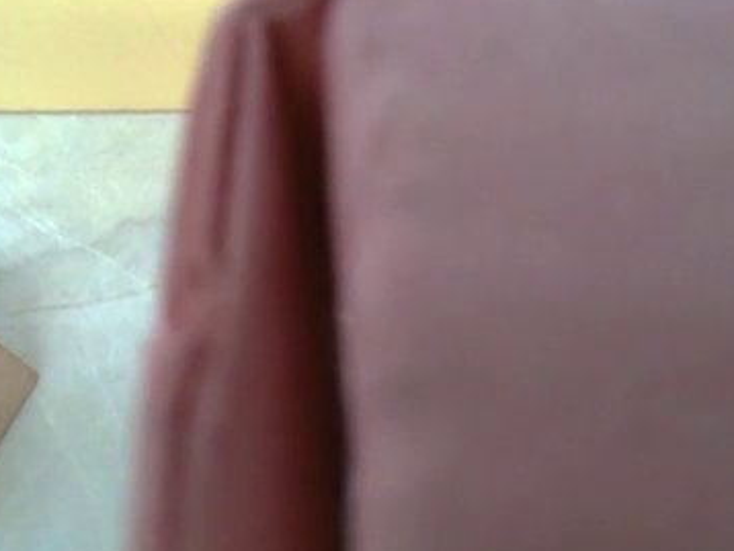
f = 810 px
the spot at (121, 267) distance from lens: 17.4 centimetres
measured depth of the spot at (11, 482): 15.3 centimetres
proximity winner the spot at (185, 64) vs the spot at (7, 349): the spot at (7, 349)
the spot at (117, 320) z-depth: 16.8 centimetres
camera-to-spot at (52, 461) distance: 15.4 centimetres
